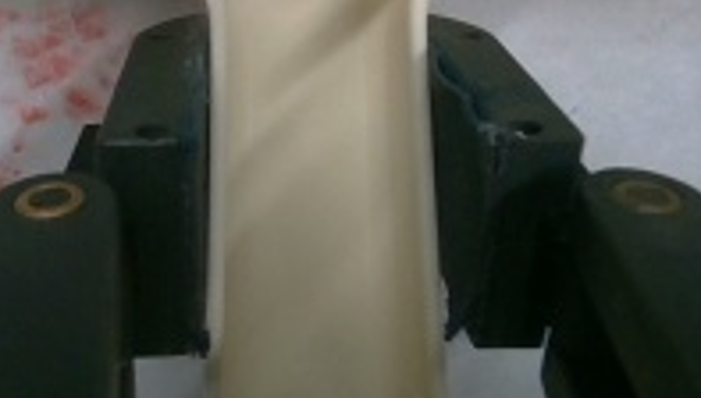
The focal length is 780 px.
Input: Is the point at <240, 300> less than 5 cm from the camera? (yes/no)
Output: no
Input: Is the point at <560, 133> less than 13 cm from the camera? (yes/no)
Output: yes
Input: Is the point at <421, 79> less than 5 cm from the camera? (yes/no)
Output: no
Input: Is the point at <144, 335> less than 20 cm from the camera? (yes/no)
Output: yes
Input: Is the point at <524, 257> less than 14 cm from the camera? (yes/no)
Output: yes
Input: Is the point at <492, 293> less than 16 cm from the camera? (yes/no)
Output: yes
